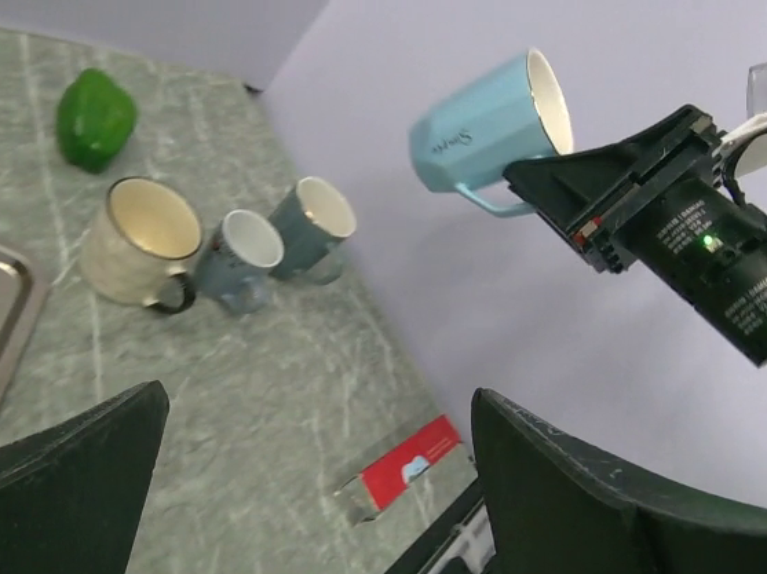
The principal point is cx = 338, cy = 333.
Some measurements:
What are the components, in meters, of the vector that starts at the fingertips and ends at the mug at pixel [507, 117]? Use camera axes x right, y down, z forward. Answer: (0.124, -0.169, 0.226)
